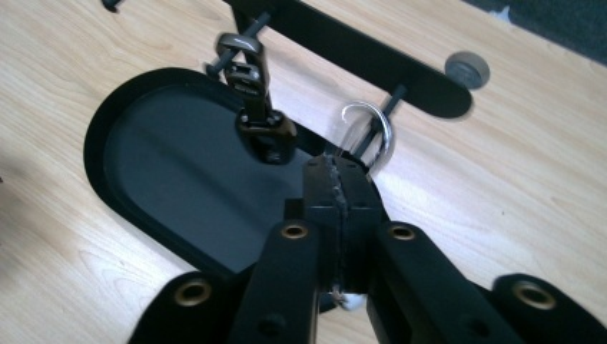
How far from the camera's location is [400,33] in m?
0.35

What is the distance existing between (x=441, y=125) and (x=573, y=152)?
5.19 inches

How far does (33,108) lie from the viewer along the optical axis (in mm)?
330

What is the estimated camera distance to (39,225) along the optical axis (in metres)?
0.30

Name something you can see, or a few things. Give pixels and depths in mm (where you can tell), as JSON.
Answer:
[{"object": "round grey grommet", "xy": [467, 69], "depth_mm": 339}, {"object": "silver key ring", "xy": [372, 129]}]

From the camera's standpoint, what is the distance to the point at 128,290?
0.28 meters

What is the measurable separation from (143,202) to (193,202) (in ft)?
0.16

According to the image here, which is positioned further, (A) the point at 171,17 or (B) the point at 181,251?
(A) the point at 171,17

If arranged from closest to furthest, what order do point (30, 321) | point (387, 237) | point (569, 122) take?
point (387, 237), point (30, 321), point (569, 122)

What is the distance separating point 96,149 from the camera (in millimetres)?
304

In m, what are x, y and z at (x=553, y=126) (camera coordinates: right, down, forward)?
(0.258, -0.046, 0.318)

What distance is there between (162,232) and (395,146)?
24.2 centimetres

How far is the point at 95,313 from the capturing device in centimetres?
27.7

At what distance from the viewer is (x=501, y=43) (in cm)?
34.7

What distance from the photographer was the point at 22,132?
0.32 meters

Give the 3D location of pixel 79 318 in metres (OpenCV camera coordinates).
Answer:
(-0.200, 0.131, 0.276)

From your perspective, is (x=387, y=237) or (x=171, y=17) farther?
(x=171, y=17)

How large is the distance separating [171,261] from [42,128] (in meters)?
0.20
